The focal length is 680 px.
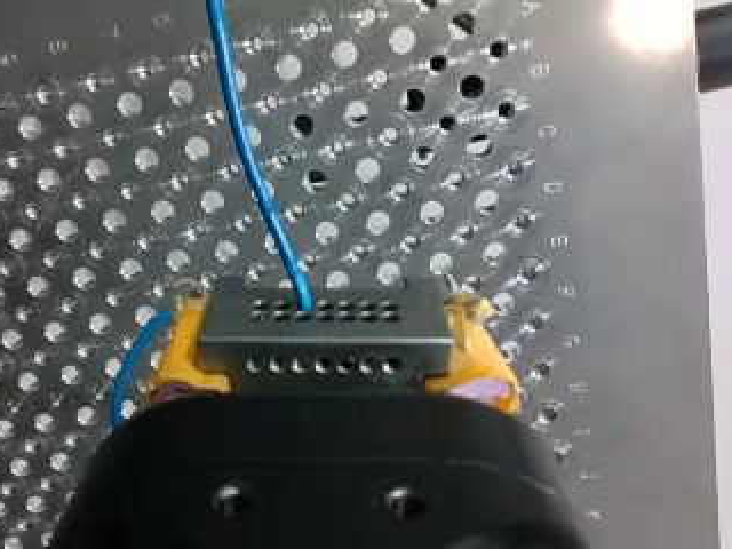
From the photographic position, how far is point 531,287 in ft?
0.865

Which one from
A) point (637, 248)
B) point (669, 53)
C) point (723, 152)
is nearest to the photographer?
point (669, 53)

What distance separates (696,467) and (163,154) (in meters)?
0.244

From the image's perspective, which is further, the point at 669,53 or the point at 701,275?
the point at 701,275

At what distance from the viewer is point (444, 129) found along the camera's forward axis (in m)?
0.246

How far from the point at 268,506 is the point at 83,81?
8.56 inches

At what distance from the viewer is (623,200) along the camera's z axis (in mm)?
252

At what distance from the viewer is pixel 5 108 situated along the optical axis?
0.249 m

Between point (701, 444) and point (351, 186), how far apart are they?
0.174 meters

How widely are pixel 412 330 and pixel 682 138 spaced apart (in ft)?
0.559

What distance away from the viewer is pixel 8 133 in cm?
25.2

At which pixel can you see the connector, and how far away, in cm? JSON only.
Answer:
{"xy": [321, 332], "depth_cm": 11.7}

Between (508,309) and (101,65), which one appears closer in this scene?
(101,65)

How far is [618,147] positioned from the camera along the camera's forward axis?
0.246 m

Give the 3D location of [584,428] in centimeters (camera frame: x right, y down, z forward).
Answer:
(8.8, 6.2, 28.3)

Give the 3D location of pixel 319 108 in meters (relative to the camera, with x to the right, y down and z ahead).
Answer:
(-0.017, -0.059, 0.245)

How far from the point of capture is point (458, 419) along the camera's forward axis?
0.086m

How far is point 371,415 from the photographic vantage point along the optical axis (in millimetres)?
86

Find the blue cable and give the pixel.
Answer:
(264, 195)
